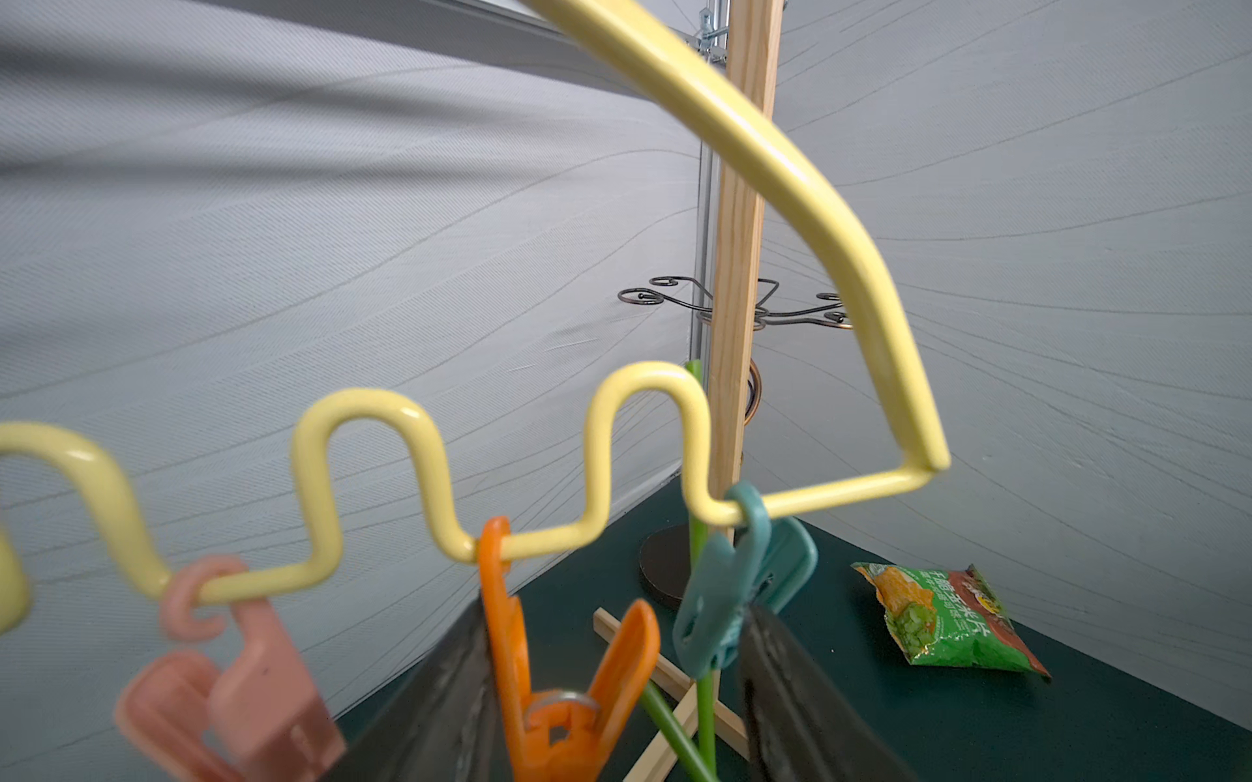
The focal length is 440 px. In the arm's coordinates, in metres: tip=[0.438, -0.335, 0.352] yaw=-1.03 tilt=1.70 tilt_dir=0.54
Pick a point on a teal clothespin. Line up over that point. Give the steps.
Teal clothespin: pixel (715, 607)
Spot straight below the gripper: (620, 627)
Gap right in the picture: about 0.019 m
Gap up in the picture: about -0.001 m
Picture right, in the arm's axes = (cos(yaw), sin(yaw)) = (cos(-1.03), sin(-1.03)) = (0.515, -0.857)
Picture up, in the arm's axes = (-sin(yaw), cos(yaw)) = (0.857, 0.515)
Move = gap right * picture right + gap up * picture up = 0.019 * (0.515, -0.857) + (-0.001) * (0.857, 0.515) = (0.009, -0.017) m
Goal = tip + move = (0.438, -0.335) + (0.009, -0.017) = (0.447, -0.352) m
Distance to move = sqrt(0.009^2 + (-0.017)^2) = 0.019 m
Lined up before the move (within 0.02 m)? 0.019 < 0.02, so yes
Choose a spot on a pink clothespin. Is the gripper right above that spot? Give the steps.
Pink clothespin: pixel (267, 715)
Spot straight below the gripper: (620, 627)
Gap right in the picture: about -0.067 m
Gap up in the picture: about -0.016 m
Picture right, in the arm's axes = (cos(yaw), sin(yaw)) = (cos(-1.03), sin(-1.03)) = (0.515, -0.857)
Picture up, in the arm's axes = (-sin(yaw), cos(yaw)) = (0.857, 0.515)
Move = gap right * picture right + gap up * picture up = -0.067 * (0.515, -0.857) + (-0.016) * (0.857, 0.515) = (-0.048, 0.049) m
Goal = tip + move = (0.438, -0.335) + (-0.048, 0.049) = (0.390, -0.286) m
Distance to move = sqrt((-0.048)^2 + 0.049^2) = 0.069 m
Lined up (within 0.02 m)? 0.069 >= 0.02, so no
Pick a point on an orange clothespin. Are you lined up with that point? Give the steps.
Orange clothespin: pixel (589, 715)
Spot straight below the gripper: (620, 627)
Gap right in the picture: about -0.007 m
Gap up in the picture: about -0.010 m
Picture right, in the arm's axes = (cos(yaw), sin(yaw)) = (cos(-1.03), sin(-1.03)) = (0.515, -0.857)
Picture up, in the arm's axes = (-sin(yaw), cos(yaw)) = (0.857, 0.515)
Move = gap right * picture right + gap up * picture up = -0.007 * (0.515, -0.857) + (-0.010) * (0.857, 0.515) = (-0.012, 0.001) m
Goal = tip + move = (0.438, -0.335) + (-0.012, 0.001) = (0.426, -0.334) m
Distance to move = sqrt((-0.012)^2 + 0.001^2) = 0.012 m
Lined up (within 0.02 m)? 0.012 < 0.02, so yes
